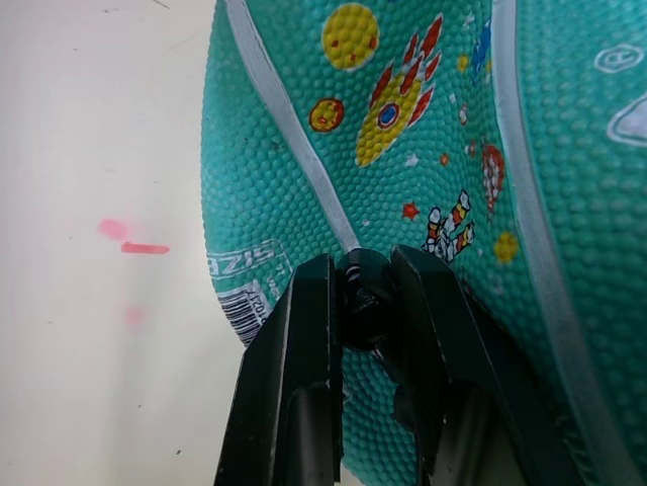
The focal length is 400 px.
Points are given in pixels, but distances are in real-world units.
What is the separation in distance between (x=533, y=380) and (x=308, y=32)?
0.078 m

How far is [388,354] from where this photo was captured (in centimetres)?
8.6

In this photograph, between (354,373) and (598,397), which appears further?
(354,373)

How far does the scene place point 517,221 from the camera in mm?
66

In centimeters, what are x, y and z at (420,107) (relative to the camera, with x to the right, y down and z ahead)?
(2.5, -3.3, 10.2)

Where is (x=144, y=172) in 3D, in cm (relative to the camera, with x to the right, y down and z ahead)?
(-6.1, -2.2, 13.5)

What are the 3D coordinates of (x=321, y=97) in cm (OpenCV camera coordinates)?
(0.0, -3.3, 9.3)

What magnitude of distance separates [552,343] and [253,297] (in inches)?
2.96

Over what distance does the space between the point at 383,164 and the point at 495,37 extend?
44mm

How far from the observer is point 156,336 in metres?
0.128

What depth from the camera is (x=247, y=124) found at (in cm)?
9.0

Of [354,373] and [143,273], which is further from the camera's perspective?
[143,273]

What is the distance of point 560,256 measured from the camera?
61 mm

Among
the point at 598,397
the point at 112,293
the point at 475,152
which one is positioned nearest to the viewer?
the point at 598,397

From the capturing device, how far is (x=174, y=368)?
0.420 ft

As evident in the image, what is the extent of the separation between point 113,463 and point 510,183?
0.133 metres

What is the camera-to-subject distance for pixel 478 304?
75mm

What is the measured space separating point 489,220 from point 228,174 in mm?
60

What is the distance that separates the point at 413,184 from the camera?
10.6cm

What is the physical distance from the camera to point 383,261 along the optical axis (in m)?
0.097

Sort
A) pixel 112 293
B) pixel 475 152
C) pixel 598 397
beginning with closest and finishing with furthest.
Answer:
pixel 598 397
pixel 475 152
pixel 112 293

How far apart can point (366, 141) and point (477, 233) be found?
4.1cm
